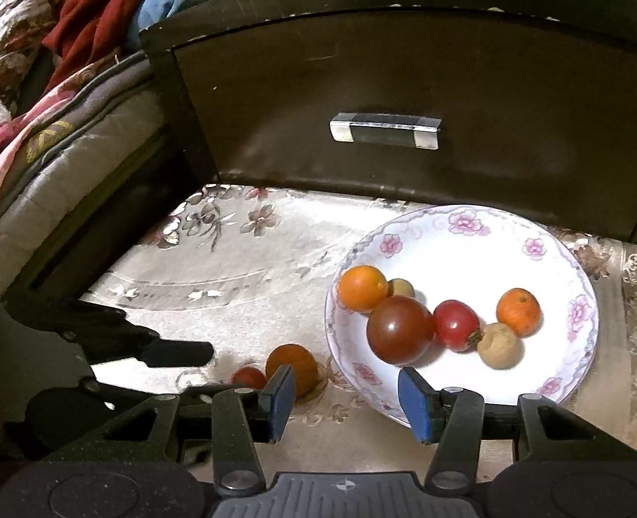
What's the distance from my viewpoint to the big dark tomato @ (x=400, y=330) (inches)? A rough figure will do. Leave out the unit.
8
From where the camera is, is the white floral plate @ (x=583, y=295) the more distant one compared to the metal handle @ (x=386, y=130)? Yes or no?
no
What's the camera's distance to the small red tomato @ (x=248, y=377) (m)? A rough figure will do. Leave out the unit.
0.22
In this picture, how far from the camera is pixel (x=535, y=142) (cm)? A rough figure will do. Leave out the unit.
22
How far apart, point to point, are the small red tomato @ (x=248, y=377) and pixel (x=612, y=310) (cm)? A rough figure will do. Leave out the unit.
27
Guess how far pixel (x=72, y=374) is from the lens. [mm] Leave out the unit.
129
